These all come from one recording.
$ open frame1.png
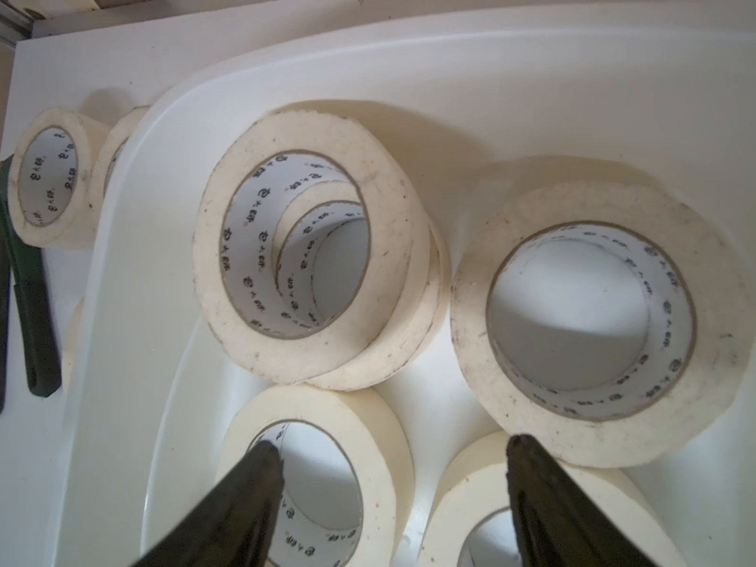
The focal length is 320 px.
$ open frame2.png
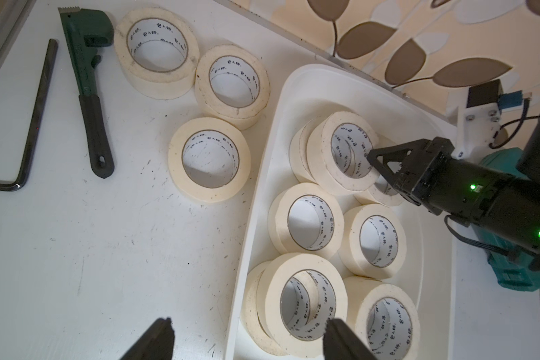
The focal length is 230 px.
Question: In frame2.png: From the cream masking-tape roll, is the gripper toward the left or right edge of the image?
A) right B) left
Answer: A

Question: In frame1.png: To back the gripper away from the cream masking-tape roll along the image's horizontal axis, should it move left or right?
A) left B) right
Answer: A

